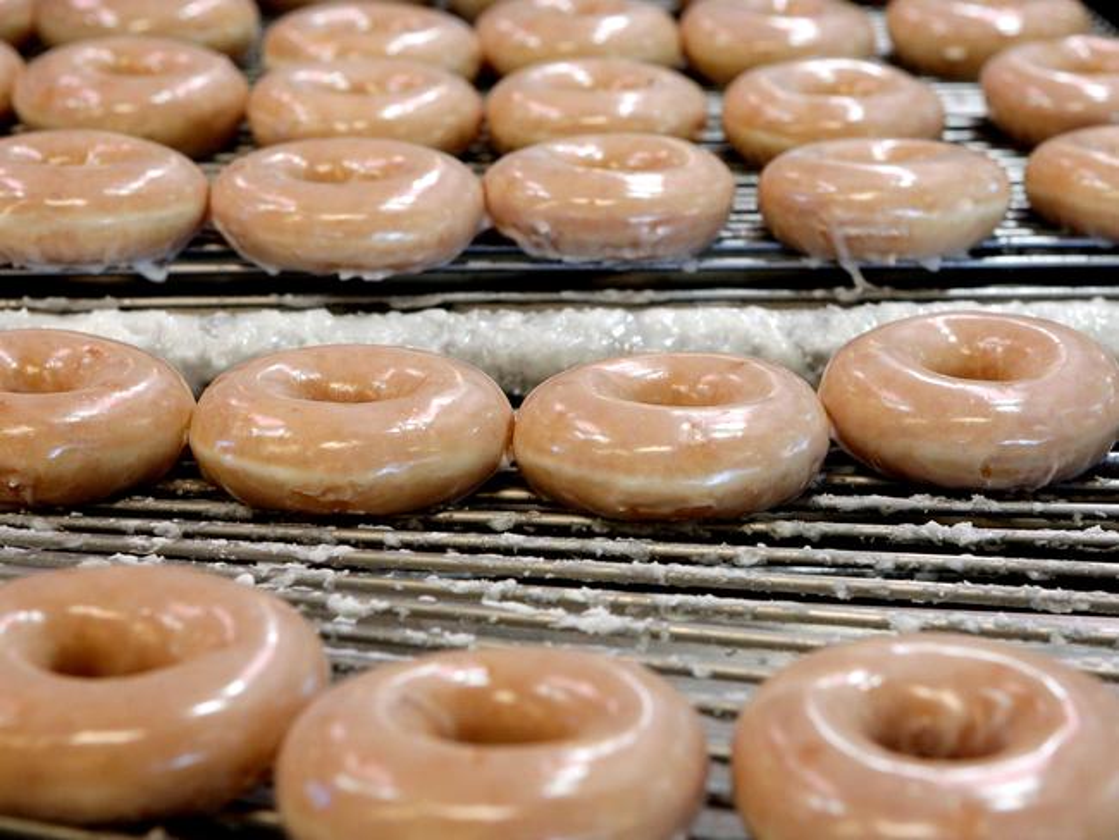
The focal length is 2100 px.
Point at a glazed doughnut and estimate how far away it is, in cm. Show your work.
Position in the image: (350, 429)
Opposite edges: (191, 432), (512, 426)
Size in the image = sqrt((512 - 191)**2 + (432 - 426)**2) = 321 px
Actual size ~ 9.0 cm
Distance = focal length * actual size / size in the image = 2100 * 9.0 / 321 = 58.9 cm
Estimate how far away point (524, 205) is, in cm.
70.3
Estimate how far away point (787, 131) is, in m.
0.764
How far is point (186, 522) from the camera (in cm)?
59.4
